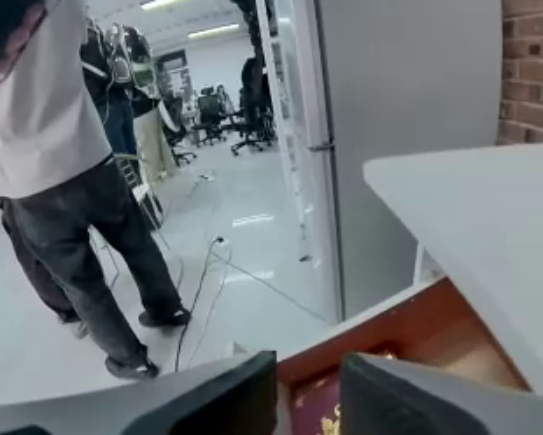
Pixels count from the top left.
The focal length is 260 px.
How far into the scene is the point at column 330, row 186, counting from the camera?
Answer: Its depth is about 62.7 centimetres.
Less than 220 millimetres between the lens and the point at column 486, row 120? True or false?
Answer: false
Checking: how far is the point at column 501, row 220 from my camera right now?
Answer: The depth is 13.3 centimetres.
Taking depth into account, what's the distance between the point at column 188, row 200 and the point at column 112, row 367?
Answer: It's about 172.9 centimetres.
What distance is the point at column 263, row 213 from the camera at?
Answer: The depth is 194.5 centimetres.
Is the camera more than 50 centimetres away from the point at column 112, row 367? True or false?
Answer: true
